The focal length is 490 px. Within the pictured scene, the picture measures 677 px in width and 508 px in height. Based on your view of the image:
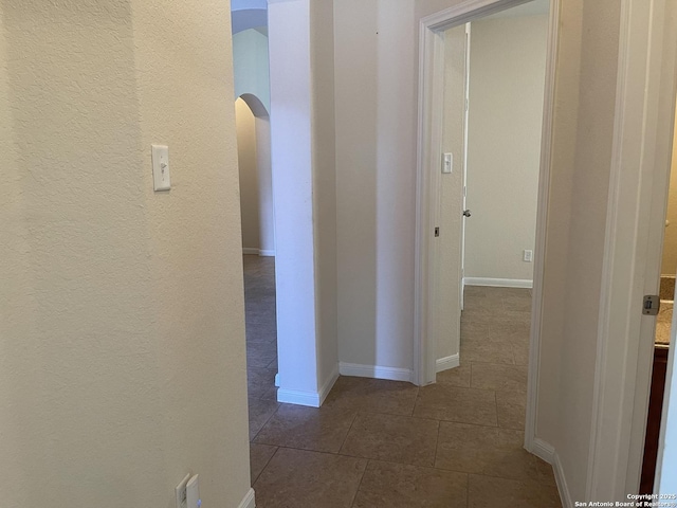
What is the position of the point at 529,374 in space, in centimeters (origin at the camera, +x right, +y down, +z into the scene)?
(86, 54, 221)

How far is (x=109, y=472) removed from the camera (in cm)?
123

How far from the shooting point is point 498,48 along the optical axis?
4969 mm

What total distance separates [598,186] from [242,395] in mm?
1395

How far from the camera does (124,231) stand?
3.82 ft

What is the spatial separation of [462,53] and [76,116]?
8.22 feet

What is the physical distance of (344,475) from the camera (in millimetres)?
2086

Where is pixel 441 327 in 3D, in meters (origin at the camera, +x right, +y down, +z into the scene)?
(0.66, 0.47, 3.16)

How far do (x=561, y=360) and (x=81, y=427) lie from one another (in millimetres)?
1766

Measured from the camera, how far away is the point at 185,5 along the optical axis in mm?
1319

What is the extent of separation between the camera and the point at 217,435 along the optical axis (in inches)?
63.4

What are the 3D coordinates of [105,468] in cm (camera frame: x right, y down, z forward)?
(-58, 53, 122)

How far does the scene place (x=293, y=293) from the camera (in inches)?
104

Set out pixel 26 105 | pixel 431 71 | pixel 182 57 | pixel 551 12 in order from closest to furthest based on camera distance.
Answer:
pixel 26 105 → pixel 182 57 → pixel 551 12 → pixel 431 71

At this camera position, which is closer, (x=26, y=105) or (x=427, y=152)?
(x=26, y=105)

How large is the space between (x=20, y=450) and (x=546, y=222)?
192cm

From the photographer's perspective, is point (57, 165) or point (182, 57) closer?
point (57, 165)

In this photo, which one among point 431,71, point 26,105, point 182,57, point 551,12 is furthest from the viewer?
point 431,71

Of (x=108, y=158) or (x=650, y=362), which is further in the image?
(x=650, y=362)

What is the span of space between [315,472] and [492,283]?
381cm

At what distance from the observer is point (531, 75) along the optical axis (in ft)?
16.2

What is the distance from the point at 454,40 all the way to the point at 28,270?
2653 mm

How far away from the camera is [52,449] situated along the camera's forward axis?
3.64 feet
